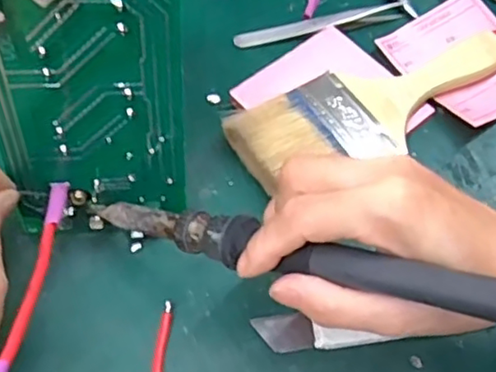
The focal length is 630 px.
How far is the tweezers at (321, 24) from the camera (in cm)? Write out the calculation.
Edge pixels: (234, 43), (408, 5)
True size parallel to the image plane ~ 11.4 cm
Size in pixels = sqrt((408 - 234)**2 + (43 - 5)**2) = 178 px
Depth = focal length * true size / size in pixels = 630 * 11.4 / 178 = 40.3 cm
